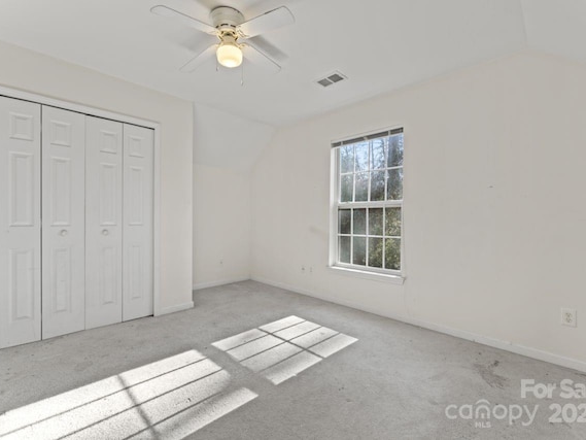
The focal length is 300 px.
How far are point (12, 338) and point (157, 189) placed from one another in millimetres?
1773

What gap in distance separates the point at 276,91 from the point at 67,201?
233 cm

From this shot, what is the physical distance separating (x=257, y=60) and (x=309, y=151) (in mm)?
1697

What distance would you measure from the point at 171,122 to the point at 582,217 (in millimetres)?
3925

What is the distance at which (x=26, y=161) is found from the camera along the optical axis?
2.59 metres

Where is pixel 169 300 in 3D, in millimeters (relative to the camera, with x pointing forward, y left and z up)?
(3475, 1425, -928)

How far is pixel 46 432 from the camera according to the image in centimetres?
157

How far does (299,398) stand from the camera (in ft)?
6.14

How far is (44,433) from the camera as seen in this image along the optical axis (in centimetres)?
157

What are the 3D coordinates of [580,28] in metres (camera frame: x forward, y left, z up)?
(1.81, -1.77, 1.18)

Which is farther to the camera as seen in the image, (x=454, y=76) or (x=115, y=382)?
(x=454, y=76)

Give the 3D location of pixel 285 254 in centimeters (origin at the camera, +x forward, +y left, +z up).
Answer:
(459, 11, -52)

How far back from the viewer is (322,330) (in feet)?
9.72

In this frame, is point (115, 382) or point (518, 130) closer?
point (115, 382)

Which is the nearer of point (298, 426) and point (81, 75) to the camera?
point (298, 426)

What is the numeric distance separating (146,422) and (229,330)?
133cm

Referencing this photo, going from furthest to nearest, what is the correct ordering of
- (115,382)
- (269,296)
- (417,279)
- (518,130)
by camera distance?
(269,296) → (417,279) → (518,130) → (115,382)

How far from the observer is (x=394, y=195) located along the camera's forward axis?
11.0 feet

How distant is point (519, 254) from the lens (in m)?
2.46

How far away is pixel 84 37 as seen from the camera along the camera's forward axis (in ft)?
7.83

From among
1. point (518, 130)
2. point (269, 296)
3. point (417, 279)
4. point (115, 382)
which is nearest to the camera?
point (115, 382)

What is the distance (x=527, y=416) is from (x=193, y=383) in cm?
205

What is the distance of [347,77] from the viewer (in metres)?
2.95
